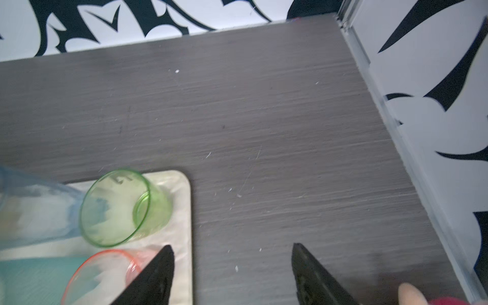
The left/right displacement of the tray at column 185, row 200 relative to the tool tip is 9.0 centimetres left.
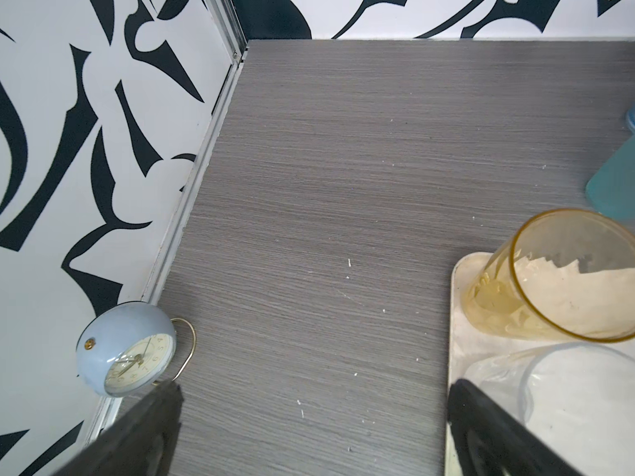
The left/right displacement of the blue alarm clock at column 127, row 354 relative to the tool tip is 17.5 centimetres left.
